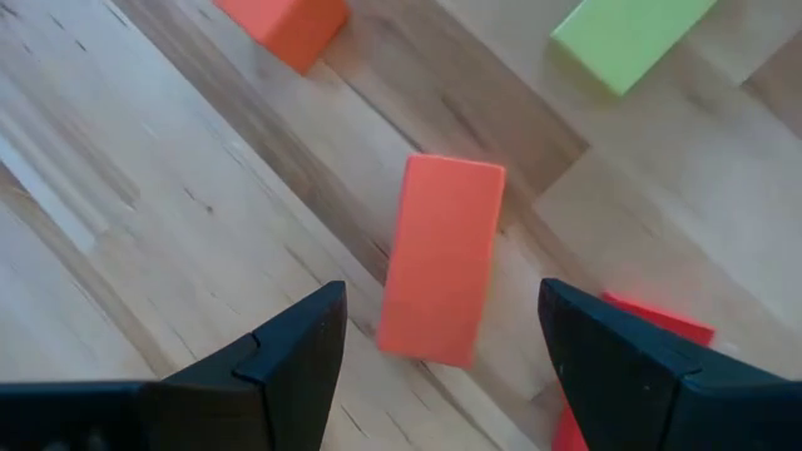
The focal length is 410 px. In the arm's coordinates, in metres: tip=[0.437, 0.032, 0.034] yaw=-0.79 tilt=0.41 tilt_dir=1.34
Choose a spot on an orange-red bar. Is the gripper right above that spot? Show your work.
Orange-red bar: at (441, 258)
Spot straight below the gripper: (453, 289)
Offset right in the picture: about -0.004 m
Offset up in the picture: about 0.009 m
Picture right, in the arm's axes = (cos(yaw), sin(yaw)) = (cos(-0.79), sin(-0.79)) = (0.704, -0.710)
Picture up, in the arm's axes = (-sin(yaw), cos(yaw)) = (0.710, 0.704)
Move = offset right * picture right + offset up * picture up = -0.004 * (0.704, -0.710) + 0.009 * (0.710, 0.704) = (0.004, 0.009) m
Target = tip + move = (0.437, 0.032) + (0.004, 0.009) = (0.441, 0.041) m
Length of the move = sqrt(0.004^2 + 0.009^2) = 0.010 m
Lined up (within 0.02 m)? 0.010 < 0.02, so yes
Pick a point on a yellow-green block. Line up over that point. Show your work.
Yellow-green block: at (627, 39)
Spot straight below the gripper: (453, 289)
Offset right in the picture: about 0.050 m
Offset up in the picture: about 0.076 m
Picture right, in the arm's axes = (cos(yaw), sin(yaw)) = (cos(-0.79), sin(-0.79)) = (0.704, -0.710)
Picture up, in the arm's axes = (-sin(yaw), cos(yaw)) = (0.710, 0.704)
Move = offset right * picture right + offset up * picture up = 0.050 * (0.704, -0.710) + 0.076 * (0.710, 0.704) = (0.089, 0.018) m
Target = tip + move = (0.437, 0.032) + (0.089, 0.018) = (0.526, 0.050) m
Length of the move = sqrt(0.089^2 + 0.018^2) = 0.091 m
Lined up to begin with (within 0.02 m)? 0.091 >= 0.02, so no
